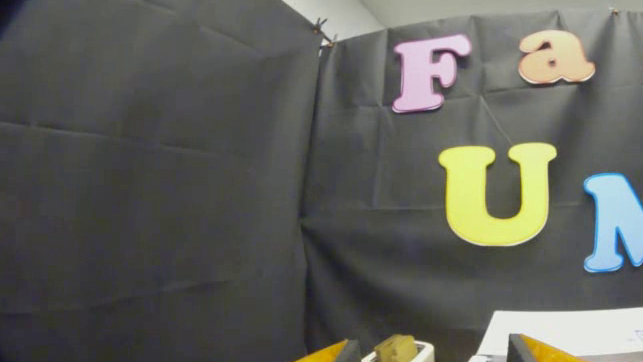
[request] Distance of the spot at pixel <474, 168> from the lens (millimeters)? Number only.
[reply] 849
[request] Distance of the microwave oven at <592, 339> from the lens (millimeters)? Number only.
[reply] 365
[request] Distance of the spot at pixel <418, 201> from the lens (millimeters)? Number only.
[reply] 932
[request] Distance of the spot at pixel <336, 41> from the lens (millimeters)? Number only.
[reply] 1337
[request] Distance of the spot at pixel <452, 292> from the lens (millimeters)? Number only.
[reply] 804
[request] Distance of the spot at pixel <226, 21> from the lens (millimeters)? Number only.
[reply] 935
